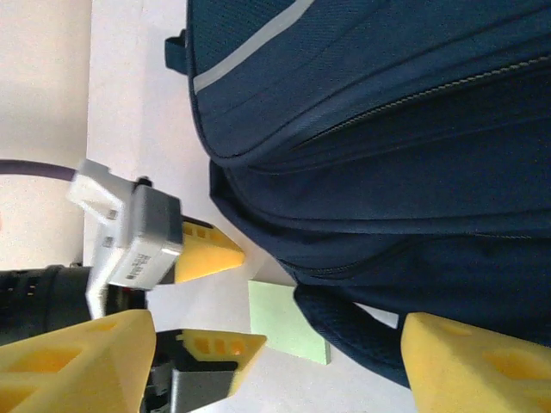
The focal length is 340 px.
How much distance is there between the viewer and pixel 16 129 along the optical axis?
561mm

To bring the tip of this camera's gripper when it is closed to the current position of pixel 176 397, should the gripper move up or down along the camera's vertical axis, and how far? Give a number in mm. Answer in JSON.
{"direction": "down", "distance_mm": 74}

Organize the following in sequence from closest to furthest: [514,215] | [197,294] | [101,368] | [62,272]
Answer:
[101,368] → [514,215] → [62,272] → [197,294]

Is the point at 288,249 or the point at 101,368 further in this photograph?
the point at 288,249

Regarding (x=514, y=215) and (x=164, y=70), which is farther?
(x=164, y=70)

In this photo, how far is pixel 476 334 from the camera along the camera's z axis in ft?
0.249

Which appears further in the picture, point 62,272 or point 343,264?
point 62,272

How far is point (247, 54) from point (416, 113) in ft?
0.295

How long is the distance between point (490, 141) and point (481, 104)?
0.44 inches

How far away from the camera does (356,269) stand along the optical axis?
0.157 metres

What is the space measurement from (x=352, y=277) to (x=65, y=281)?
172 mm

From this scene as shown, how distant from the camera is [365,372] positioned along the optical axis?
0.213m

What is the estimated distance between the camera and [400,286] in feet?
0.526

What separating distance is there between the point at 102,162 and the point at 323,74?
510 millimetres

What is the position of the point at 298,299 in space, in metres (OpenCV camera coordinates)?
(0.013, 0.051, 0.185)

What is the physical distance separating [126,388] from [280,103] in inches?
4.32

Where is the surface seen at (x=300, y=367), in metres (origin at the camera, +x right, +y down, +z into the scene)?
(0.020, 0.121, 0.252)

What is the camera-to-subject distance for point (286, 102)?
134 millimetres

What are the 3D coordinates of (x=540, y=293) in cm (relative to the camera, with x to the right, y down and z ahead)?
(9.9, 3.3, 12.5)

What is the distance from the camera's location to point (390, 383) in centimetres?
20.2

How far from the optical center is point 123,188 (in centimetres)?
17.7

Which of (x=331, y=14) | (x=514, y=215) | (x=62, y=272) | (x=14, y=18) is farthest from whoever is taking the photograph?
(x=14, y=18)

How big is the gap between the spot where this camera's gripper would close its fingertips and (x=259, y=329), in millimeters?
201

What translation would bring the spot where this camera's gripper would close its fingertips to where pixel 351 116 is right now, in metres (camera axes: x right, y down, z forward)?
(0.024, -0.063, 0.015)

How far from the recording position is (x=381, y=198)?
11.7 centimetres

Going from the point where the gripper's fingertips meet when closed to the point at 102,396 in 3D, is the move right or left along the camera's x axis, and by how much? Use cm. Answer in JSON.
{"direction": "left", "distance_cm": 3.6}

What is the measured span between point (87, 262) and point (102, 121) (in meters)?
0.260
